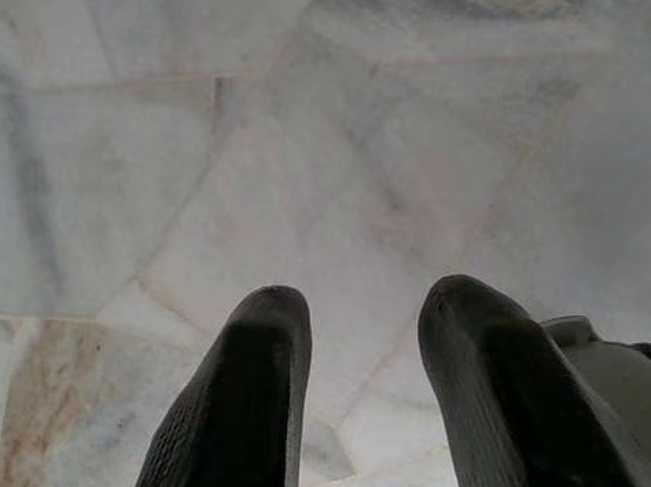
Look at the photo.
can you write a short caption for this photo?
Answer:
a gripper's two black fingers above a pale marble floor.
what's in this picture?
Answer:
two dark gripper fingers point out over a pale, grey-veined stone floor with a brownish patch at the lower left, and part of a greyish object shows at the right edge.
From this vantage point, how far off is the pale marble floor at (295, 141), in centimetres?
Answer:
70.1cm
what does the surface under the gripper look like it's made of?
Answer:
it looks like irregular pieces of marble or similar stone.
